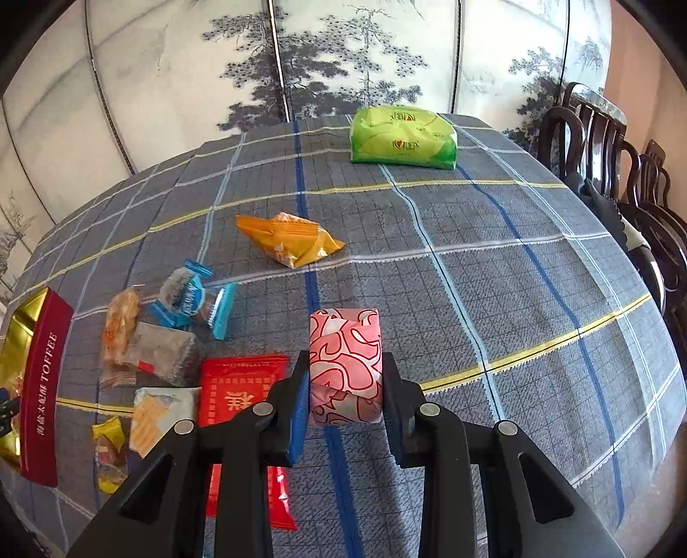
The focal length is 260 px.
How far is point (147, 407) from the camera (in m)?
0.13
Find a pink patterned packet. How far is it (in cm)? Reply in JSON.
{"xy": [344, 336], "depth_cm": 10.8}
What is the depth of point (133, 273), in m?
0.22
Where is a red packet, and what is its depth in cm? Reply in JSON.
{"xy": [232, 382], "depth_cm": 14.4}
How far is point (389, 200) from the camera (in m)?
0.26
